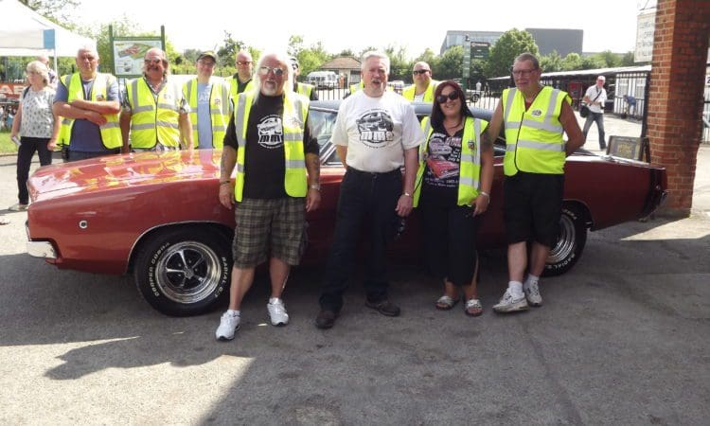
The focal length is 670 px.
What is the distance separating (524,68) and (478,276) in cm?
171

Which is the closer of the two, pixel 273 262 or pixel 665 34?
pixel 273 262

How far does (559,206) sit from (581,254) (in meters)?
1.14

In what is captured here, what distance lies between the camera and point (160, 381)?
3633 mm

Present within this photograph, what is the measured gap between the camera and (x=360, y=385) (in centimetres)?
359

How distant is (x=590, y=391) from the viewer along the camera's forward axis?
356 cm

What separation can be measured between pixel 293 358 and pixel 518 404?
1.30 metres

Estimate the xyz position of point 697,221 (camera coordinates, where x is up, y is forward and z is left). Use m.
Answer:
(-0.11, 7.89, -4.00)

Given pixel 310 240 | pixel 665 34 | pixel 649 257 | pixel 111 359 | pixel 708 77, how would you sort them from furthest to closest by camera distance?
1. pixel 708 77
2. pixel 665 34
3. pixel 649 257
4. pixel 310 240
5. pixel 111 359

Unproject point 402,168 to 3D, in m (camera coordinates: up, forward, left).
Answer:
(0.32, 4.85, -0.34)

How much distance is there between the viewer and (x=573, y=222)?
18.2ft

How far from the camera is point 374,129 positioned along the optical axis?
438 cm

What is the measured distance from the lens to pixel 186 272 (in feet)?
14.7

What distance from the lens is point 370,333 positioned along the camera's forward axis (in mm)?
4355

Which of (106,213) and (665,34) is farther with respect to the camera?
(665,34)

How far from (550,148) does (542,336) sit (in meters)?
1.33

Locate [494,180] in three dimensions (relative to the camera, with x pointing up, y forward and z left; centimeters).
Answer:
(25, 507, -105)

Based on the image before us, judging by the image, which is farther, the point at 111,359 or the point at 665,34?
the point at 665,34

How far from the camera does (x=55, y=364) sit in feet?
12.5

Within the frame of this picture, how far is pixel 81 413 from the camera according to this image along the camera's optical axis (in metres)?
3.27

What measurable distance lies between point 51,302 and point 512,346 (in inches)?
128

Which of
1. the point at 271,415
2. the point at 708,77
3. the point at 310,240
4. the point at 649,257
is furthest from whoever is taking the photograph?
the point at 708,77

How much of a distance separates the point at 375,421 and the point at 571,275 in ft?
10.0
